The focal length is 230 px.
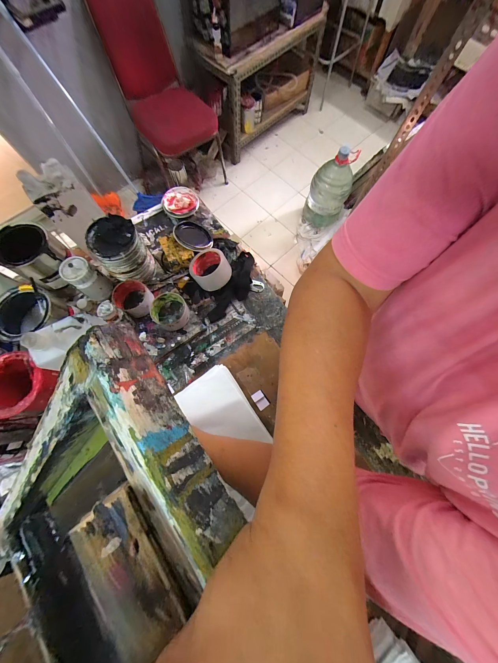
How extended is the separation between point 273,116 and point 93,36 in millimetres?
1233

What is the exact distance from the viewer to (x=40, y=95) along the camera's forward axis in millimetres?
1068

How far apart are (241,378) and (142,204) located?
1.50 metres

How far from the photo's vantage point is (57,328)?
1.078ft

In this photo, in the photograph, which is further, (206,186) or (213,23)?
(206,186)

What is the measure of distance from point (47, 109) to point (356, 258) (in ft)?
5.72

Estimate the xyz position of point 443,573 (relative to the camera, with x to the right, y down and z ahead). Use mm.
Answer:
(130, 161, 153)

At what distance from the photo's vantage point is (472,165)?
152 millimetres

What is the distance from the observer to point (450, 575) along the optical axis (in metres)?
0.15

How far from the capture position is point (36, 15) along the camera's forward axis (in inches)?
37.26

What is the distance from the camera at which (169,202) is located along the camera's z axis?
2.218 feet

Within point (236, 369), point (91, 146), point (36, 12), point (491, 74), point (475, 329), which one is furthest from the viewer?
point (91, 146)

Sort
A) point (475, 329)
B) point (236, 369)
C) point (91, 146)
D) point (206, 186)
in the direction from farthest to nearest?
1. point (206, 186)
2. point (91, 146)
3. point (236, 369)
4. point (475, 329)

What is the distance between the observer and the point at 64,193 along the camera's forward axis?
445 millimetres

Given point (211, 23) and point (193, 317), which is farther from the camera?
point (211, 23)

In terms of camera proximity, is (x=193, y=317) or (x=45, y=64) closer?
(x=193, y=317)

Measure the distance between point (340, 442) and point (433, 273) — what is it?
169mm

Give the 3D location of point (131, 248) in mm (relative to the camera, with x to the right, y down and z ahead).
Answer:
(-250, -175, 488)

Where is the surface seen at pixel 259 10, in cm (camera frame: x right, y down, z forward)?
(5.6, -171.1, 122.6)

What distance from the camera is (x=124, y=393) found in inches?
5.78

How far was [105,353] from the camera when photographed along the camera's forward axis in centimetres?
15.5

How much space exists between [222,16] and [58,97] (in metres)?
0.89

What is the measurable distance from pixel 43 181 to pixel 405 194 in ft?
1.94
